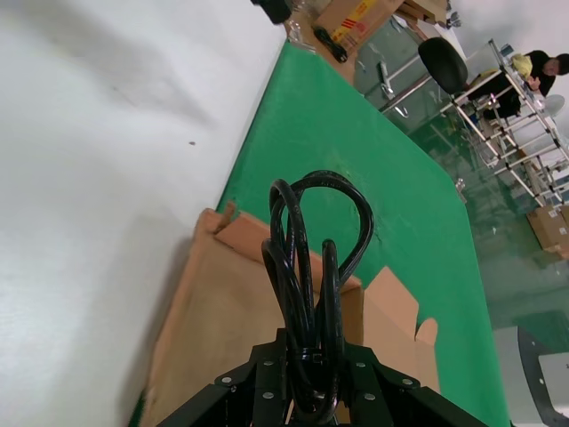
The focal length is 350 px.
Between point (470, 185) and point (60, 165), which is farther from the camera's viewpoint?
point (470, 185)

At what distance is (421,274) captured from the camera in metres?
0.609

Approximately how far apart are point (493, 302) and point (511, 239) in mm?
1255

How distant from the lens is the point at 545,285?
12.373ft

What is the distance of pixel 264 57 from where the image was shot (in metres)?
0.595

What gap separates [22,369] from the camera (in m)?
0.233

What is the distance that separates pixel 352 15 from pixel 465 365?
1361 mm

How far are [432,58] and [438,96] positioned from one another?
2.690 metres

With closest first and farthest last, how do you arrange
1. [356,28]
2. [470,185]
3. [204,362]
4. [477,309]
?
[204,362]
[477,309]
[356,28]
[470,185]

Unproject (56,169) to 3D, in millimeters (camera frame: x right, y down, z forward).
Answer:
(-202, -40, 302)

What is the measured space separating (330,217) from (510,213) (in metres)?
4.478

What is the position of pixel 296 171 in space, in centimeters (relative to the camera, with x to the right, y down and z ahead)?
(1.5, -6.4, 50.3)

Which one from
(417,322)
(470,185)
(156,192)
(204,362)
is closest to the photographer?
(204,362)

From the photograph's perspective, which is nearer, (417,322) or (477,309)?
(417,322)

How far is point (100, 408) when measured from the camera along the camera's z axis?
24.9 cm

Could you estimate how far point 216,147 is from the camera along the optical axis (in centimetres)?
43.3

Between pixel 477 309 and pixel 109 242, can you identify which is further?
pixel 477 309

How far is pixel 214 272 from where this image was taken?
0.345 metres

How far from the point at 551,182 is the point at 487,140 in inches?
49.04

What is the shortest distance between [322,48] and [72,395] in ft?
5.092

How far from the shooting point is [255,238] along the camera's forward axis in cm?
35.3

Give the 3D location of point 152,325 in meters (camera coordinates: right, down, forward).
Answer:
(-0.114, 0.093, 0.296)

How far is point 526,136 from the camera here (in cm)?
437.9
